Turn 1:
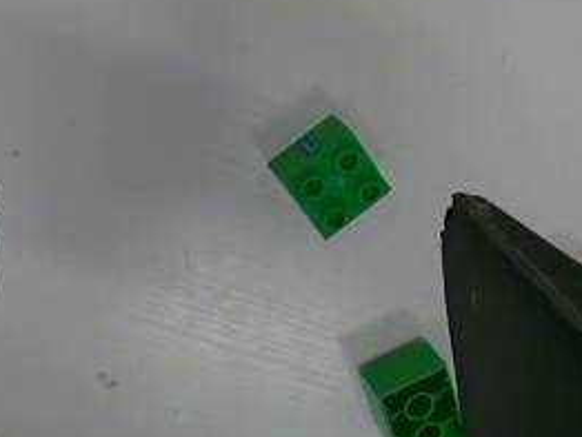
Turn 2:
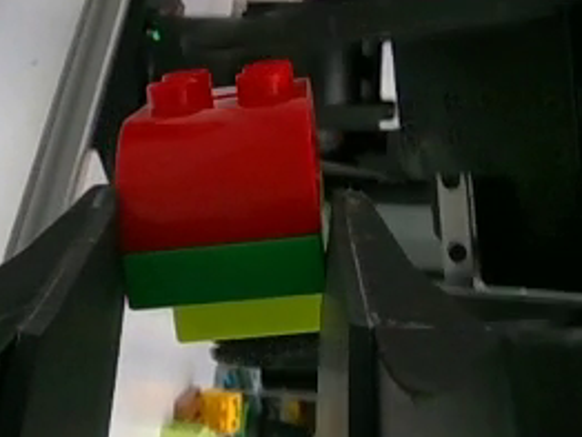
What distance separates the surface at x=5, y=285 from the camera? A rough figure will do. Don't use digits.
four inches
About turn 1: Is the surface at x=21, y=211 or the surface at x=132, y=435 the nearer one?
the surface at x=21, y=211
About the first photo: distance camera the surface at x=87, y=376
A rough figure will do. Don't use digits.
thirteen inches
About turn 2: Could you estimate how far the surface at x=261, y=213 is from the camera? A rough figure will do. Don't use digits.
five inches
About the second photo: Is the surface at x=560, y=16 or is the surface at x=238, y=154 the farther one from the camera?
the surface at x=560, y=16
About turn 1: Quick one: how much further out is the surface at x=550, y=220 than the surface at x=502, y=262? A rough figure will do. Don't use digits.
eleven inches
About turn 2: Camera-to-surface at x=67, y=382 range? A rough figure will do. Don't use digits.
four inches
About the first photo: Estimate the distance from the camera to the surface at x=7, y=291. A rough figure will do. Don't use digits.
thirteen inches
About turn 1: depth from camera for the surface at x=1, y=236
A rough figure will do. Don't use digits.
twelve inches
